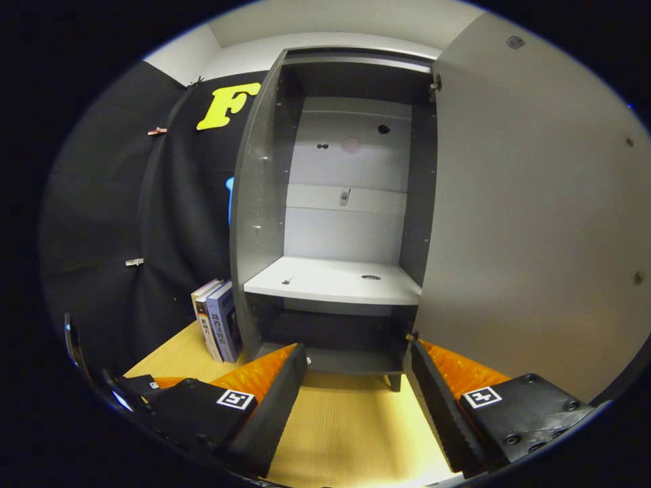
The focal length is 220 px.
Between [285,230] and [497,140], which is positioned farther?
[285,230]

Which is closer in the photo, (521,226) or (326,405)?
(521,226)

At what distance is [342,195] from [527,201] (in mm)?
492

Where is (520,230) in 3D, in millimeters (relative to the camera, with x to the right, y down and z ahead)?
(197, -18, 156)

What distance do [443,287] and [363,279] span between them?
199mm

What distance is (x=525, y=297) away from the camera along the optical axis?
13.8 cm

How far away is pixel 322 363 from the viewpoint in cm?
41.4

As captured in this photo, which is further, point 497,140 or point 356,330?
point 356,330

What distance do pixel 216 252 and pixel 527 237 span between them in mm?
930

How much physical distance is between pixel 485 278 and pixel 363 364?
35.0 cm

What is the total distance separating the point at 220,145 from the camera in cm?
75.9

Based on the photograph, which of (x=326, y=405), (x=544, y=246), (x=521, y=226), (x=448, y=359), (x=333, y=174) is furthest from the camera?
(x=333, y=174)

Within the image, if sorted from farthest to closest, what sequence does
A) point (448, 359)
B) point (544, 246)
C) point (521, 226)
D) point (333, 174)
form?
point (333, 174) > point (521, 226) > point (544, 246) > point (448, 359)

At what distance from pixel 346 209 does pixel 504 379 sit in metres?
0.576

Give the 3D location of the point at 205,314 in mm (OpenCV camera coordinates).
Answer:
(-325, 203, 487)

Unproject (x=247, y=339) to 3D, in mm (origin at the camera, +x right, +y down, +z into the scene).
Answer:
(-172, 224, 400)

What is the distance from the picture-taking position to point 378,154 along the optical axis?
57.6cm

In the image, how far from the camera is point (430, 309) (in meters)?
0.341

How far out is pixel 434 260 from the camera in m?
0.345

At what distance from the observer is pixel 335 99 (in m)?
0.562

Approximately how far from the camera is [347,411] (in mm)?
349

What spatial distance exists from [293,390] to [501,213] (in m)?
0.276

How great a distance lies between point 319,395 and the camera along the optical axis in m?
0.402
